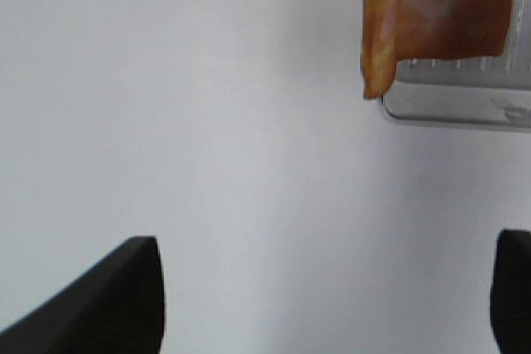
The TCP, moving up or down in the tool frame to center on the bacon slice @ <432, 7>, needs to go 2.6 cm up.
The z-distance from the camera to the bacon slice @ <432, 7> is 25.8 cm.
Taken left-right from the claw, the bacon slice @ <432, 7> is located 4.9 cm to the right.
